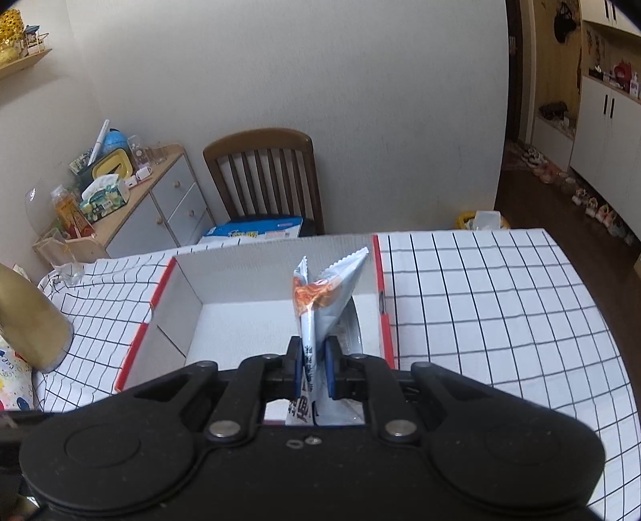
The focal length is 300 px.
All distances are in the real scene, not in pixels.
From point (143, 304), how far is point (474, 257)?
1.879 ft

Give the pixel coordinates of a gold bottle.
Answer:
(28,317)

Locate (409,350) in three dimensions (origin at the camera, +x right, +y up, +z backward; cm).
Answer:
(11.5, -9.5, -34.1)

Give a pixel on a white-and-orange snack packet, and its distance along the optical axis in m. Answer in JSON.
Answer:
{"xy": [321, 293], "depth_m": 0.130}

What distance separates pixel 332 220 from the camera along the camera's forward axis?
1261 millimetres

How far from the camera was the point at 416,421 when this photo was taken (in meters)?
0.058

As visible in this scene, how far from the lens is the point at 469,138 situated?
3.098 feet

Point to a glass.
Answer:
[64, 257]

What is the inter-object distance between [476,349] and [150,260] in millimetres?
607

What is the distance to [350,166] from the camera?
108.1cm

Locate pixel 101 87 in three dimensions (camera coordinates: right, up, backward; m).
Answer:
(-0.855, 0.744, -0.790)

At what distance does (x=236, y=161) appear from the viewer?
1071 millimetres

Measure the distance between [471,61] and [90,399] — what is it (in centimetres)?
134.8

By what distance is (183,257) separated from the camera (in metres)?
0.380

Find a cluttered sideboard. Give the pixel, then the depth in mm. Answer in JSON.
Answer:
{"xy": [132, 200], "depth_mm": 772}

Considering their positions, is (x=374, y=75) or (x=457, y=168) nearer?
(x=374, y=75)

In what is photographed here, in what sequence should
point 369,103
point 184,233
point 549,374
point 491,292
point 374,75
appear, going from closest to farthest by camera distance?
point 549,374
point 491,292
point 374,75
point 369,103
point 184,233

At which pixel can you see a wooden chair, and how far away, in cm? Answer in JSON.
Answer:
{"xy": [265, 176], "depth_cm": 111.2}

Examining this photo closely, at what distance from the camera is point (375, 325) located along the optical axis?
1.233 ft

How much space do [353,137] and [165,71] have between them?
2.448 feet

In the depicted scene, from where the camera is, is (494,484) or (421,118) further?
(421,118)

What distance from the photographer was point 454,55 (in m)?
0.725
